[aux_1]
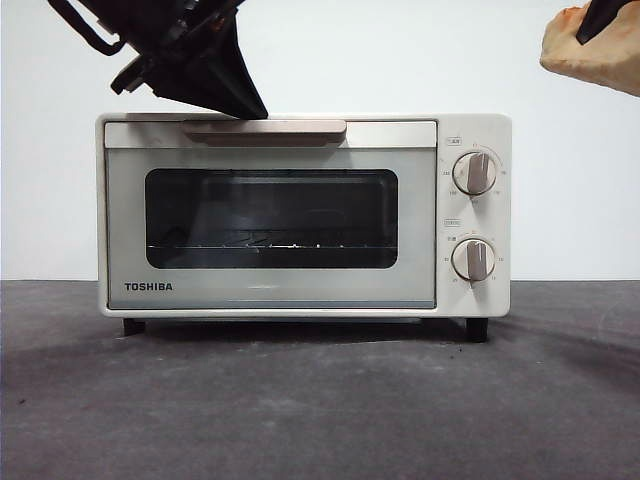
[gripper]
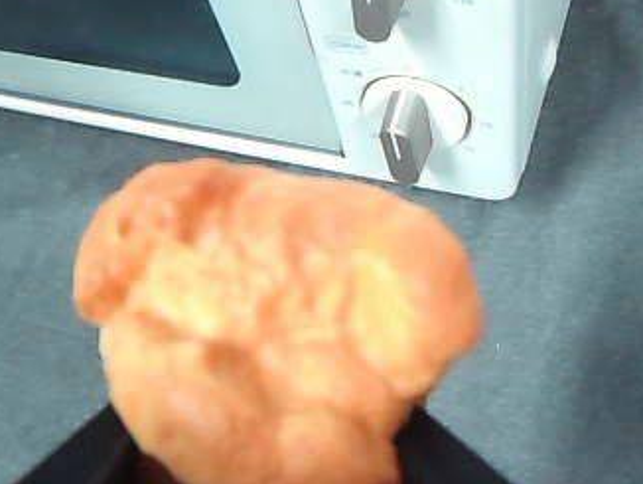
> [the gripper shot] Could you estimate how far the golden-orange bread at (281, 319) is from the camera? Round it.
0.10 m.
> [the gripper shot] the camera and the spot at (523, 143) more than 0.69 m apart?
No.
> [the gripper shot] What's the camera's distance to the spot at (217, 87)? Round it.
0.33 m.
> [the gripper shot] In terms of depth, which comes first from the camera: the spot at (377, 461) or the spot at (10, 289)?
The spot at (377, 461).
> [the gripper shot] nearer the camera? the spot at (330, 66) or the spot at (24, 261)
The spot at (330, 66).
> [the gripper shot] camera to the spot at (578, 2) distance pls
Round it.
0.40 m.
